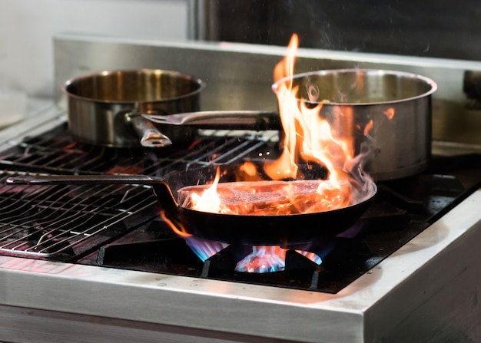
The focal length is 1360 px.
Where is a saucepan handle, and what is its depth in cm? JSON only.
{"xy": [222, 120], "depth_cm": 195.7}
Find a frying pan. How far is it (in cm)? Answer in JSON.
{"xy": [227, 224], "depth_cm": 166.3}
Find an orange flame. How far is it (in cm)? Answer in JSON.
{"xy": [294, 154], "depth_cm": 194.7}
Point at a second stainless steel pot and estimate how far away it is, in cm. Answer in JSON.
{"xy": [376, 106], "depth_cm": 191.7}
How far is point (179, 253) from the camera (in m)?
1.717
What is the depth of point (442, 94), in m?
2.138
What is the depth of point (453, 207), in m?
1.866
